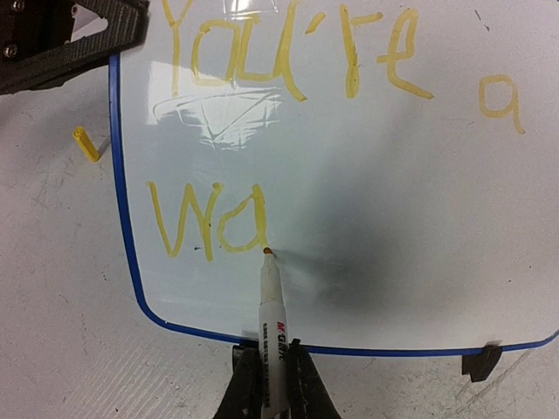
What's the camera depth reading for pixel (431,371), in cm? A rough figure will do.
17
By how much does the camera's distance to the small yellow cap seen at (86,144) exceed its distance to the whiteboard seen at (376,183), in cm? A rough figure will do.
13
What's the camera's distance to the white marker seen at (272,315), in cm? A rough figure will do.
10
Find the distance between pixel (157,120) and the camera. Measure in cm. A rough figure will do.
12
What distance separates pixel (282,268) from the camera, in cm? A rough figure will do.
14
Which is farther from the spot the photo was taken from, pixel (134,257) or pixel (343,124)?
pixel (134,257)
